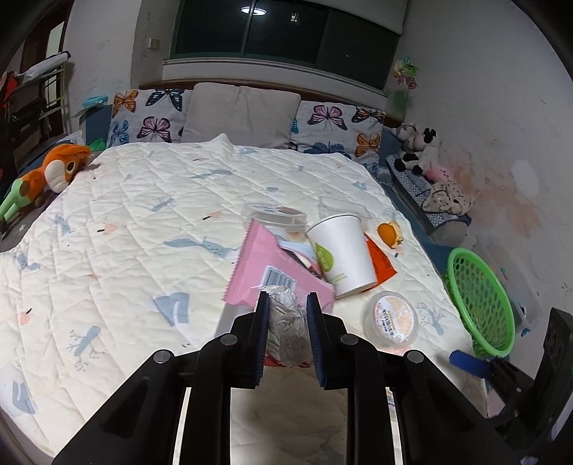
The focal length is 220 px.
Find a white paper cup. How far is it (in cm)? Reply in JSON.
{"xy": [337, 239], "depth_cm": 23.2}
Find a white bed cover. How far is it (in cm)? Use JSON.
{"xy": [106, 249], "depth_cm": 23.4}
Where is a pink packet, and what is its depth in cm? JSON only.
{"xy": [263, 264], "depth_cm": 18.1}
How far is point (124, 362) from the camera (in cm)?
14.6
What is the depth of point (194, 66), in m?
1.293
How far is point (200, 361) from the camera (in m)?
0.061
